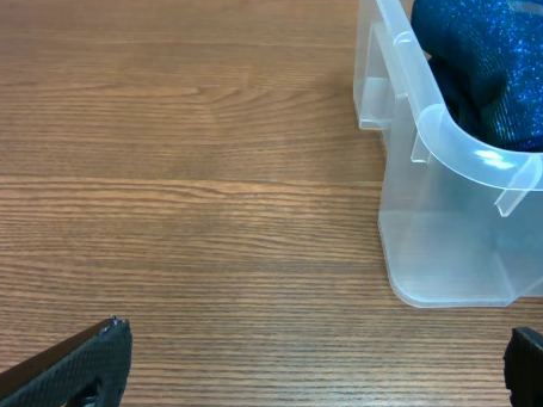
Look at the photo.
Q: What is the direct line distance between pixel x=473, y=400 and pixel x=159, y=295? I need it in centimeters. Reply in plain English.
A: ~18.7 centimeters
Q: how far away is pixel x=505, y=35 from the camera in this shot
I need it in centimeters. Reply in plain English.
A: The depth is 20.5 centimeters.
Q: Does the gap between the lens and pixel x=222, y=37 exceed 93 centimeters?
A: No
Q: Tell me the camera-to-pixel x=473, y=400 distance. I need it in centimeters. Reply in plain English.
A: Its depth is about 19.4 centimeters.
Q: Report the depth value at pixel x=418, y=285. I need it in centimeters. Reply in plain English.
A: About 21.8 centimeters from the camera.
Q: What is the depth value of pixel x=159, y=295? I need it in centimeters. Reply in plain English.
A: Roughly 24.0 centimeters.
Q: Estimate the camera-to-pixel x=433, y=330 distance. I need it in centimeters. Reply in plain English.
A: Estimated at 22.0 centimeters.
